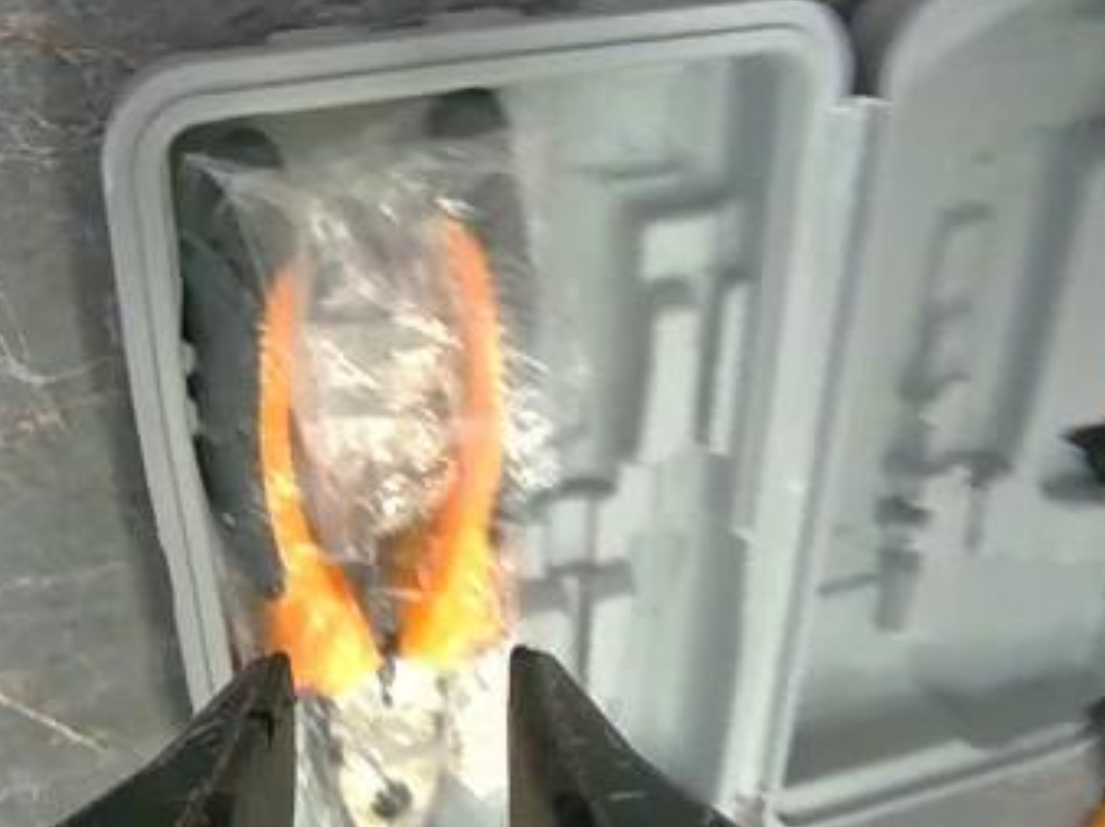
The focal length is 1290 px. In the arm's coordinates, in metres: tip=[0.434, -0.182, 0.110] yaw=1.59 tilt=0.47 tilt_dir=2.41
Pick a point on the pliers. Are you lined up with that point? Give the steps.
Pliers: at (380, 462)
Where the gripper would land: (259, 433)
Offset right in the picture ≈ 0.021 m
Offset up in the picture ≈ -0.008 m
Picture right, in the arm's axes = (cos(yaw), sin(yaw)) = (cos(1.59), sin(1.59)) = (-0.019, 1.000)
Picture up, in the arm's axes = (-sin(yaw), cos(yaw)) = (-1.000, -0.019)
Move = offset right * picture right + offset up * picture up = 0.021 * (-0.019, 1.000) + (-0.008) * (-1.000, -0.019) = (0.008, 0.021) m
Goal = tip + move = (0.434, -0.182) + (0.008, 0.021) = (0.442, -0.161) m
Distance to move = sqrt(0.008^2 + 0.021^2) = 0.022 m
Lined up (within 0.02 m)? 0.022 >= 0.02, so no
